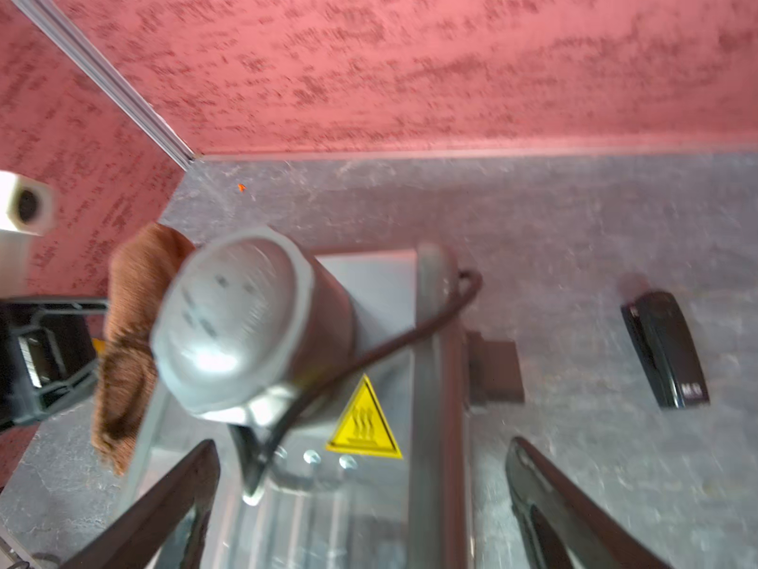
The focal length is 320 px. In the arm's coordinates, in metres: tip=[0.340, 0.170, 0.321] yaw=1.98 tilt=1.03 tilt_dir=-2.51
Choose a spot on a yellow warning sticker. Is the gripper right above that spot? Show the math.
Yellow warning sticker: pixel (361, 435)
Spot straight below the gripper: (391, 465)
Gap right in the picture ≈ -0.012 m
Gap up in the picture ≈ 0.010 m
Picture right, in the arm's axes = (cos(yaw), sin(yaw)) = (cos(1.98), sin(1.98)) = (-0.398, 0.917)
Picture up, in the arm's axes = (-sin(yaw), cos(yaw)) = (-0.917, -0.398)
Move = gap right · picture right + gap up · picture up = -0.012 · (-0.398, 0.917) + 0.010 · (-0.917, -0.398) = (-0.004, -0.015) m
Target = tip + move = (0.340, 0.170) + (-0.004, -0.015) = (0.336, 0.155) m
Length of the move = √((-0.004)² + (-0.015)²) = 0.016 m
Lined up (within 0.02 m)? 0.016 < 0.02, so yes
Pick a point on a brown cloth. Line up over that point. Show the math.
Brown cloth: pixel (146, 261)
Spot straight below the gripper: (391, 465)
Gap right in the picture ≈ -0.137 m
Gap up in the picture ≈ 0.096 m
Picture right, in the arm's axes = (cos(yaw), sin(yaw)) = (cos(1.98), sin(1.98)) = (-0.398, 0.917)
Picture up, in the arm's axes = (-sin(yaw), cos(yaw)) = (-0.917, -0.398)
Move = gap right · picture right + gap up · picture up = -0.137 · (-0.398, 0.917) + 0.096 · (-0.917, -0.398) = (-0.034, -0.164) m
Target = tip + move = (0.340, 0.170) + (-0.034, -0.164) = (0.306, 0.006) m
Length of the move = √((-0.034)² + (-0.164)²) = 0.167 m
Lined up before moving (within 0.02 m)? 0.167 ≥ 0.02, so no
